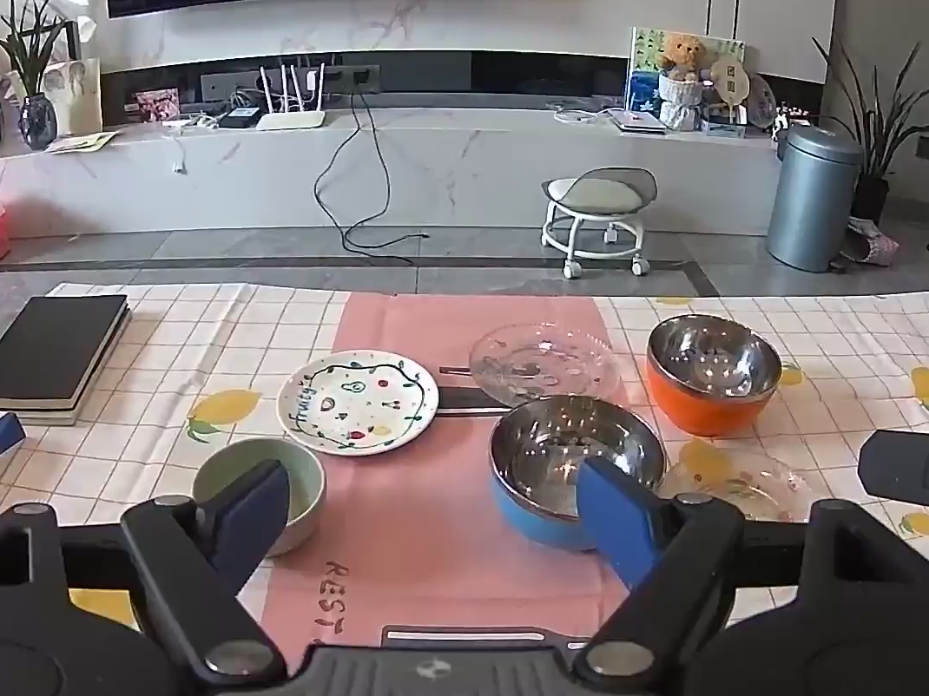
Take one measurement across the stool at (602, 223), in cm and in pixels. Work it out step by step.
Actual size ≈ 26.6 cm
Edge pixels: (544, 223), (642, 223)
Apparent size = 642 - 544 = 98 px
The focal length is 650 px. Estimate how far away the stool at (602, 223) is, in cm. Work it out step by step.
Distance = focal length · actual size / apparent size = 650 · 26.6 / 98 = 176.4 cm
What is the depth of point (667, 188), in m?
1.818
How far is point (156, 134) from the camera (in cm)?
184.7
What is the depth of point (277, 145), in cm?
179.2
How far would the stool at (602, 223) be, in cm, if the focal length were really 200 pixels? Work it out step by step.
Distance = focal length · actual size / apparent size = 200 · 26.6 / 98 = 54.3 cm
